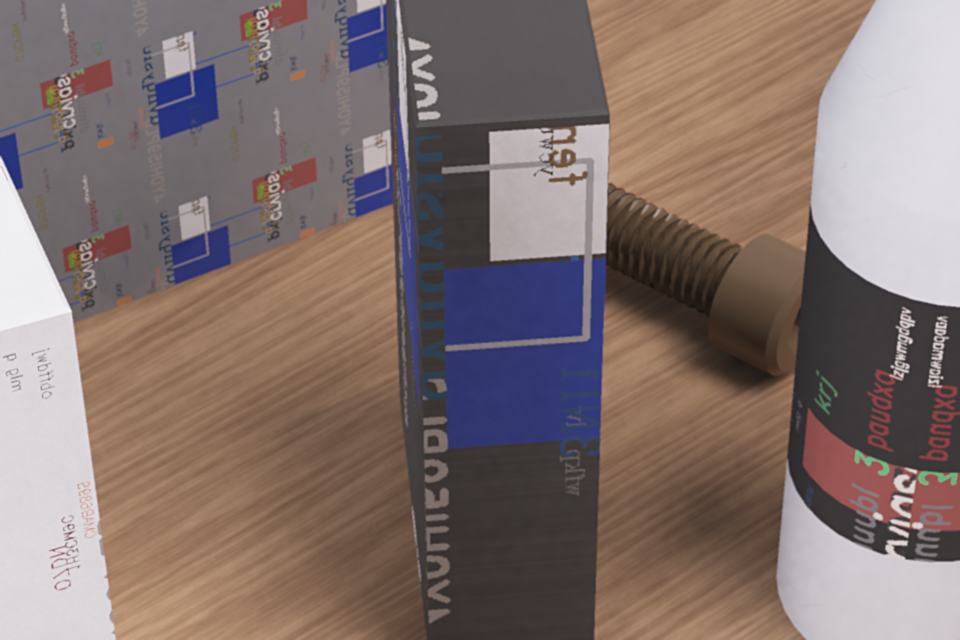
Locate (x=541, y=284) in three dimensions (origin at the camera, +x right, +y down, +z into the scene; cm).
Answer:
(1.2, -0.7, 60.3)

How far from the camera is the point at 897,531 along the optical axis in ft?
2.12

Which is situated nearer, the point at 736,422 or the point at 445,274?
the point at 445,274

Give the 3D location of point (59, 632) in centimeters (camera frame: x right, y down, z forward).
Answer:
(-7.2, 5.3, 51.7)

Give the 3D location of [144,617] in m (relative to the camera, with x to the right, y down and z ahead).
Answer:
(-0.077, 0.068, 0.694)

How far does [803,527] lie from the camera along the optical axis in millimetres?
669

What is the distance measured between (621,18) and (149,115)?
174 mm

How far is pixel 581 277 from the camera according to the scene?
603mm

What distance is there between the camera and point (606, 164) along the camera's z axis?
1.915ft

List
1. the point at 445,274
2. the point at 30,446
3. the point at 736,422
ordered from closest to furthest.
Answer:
the point at 30,446 → the point at 445,274 → the point at 736,422

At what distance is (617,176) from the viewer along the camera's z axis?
80.6 centimetres

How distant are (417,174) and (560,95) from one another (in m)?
0.03

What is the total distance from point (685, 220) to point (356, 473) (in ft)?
0.35

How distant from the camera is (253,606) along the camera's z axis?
69.6 cm

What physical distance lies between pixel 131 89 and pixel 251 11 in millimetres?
35

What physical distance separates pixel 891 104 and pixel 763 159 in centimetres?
22.8

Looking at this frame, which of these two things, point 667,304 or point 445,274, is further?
point 667,304

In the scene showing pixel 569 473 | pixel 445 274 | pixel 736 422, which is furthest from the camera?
pixel 736 422

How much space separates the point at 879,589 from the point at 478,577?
88 millimetres

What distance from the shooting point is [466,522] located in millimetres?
649

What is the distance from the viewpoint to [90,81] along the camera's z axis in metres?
0.72

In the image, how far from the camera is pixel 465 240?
593mm
